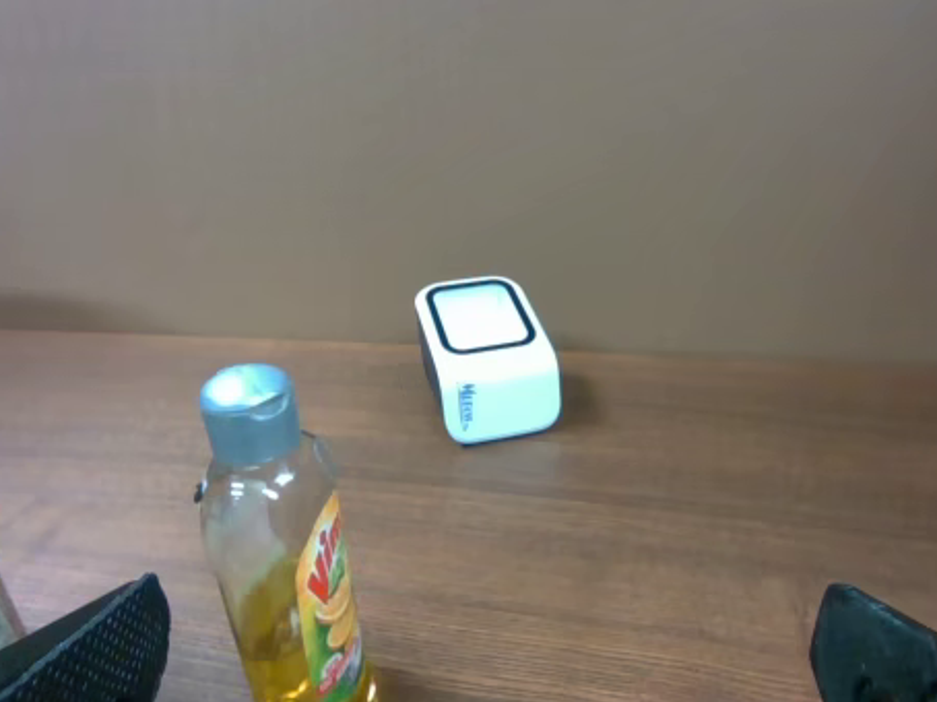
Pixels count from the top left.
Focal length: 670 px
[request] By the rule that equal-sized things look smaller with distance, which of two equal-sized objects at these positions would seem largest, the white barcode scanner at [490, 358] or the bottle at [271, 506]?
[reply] the bottle
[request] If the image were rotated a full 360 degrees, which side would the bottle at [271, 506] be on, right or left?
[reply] left
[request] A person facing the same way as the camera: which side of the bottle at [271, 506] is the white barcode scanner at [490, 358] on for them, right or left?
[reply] right
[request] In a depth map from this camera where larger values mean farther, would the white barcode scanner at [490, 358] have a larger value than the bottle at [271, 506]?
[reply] yes
